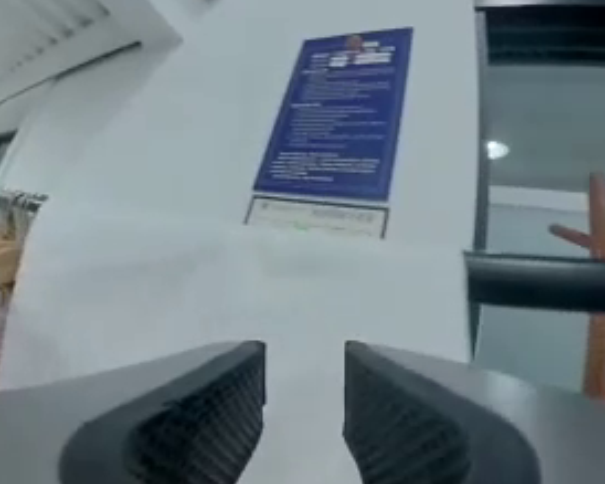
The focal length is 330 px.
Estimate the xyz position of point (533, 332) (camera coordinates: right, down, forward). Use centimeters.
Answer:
(57.1, 24.5, 74.9)

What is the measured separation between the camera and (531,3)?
2.663ft

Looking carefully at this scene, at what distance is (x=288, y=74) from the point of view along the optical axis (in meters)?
0.793

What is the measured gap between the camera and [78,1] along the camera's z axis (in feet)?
4.190

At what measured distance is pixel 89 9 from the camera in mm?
1336

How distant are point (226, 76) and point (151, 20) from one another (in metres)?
0.522

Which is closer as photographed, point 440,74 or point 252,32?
point 440,74

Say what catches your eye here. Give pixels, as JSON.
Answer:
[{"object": "cloth", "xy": [160, 297]}]

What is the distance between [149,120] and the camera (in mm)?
1014

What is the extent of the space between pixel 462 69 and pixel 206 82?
29.31 inches

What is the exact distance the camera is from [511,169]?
2.923ft

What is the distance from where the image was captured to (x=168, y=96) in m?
1.011

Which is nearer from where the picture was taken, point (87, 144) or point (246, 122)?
point (246, 122)

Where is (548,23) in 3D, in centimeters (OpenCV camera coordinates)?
(86.4, -71.3, 83.8)

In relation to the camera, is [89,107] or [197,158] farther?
[89,107]

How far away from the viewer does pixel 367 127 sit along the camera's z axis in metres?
0.646

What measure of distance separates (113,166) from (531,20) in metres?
1.534

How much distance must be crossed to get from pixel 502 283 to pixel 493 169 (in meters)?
0.945
